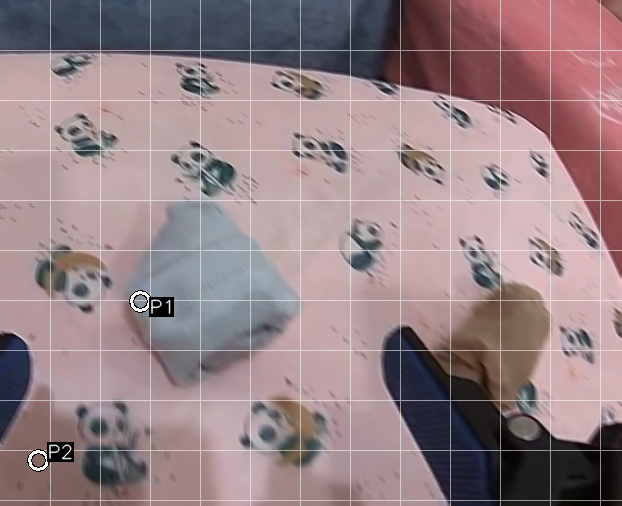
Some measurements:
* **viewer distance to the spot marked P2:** 14.3 cm
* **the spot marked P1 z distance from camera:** 16.4 cm
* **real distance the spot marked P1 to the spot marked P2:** 7.8 cm
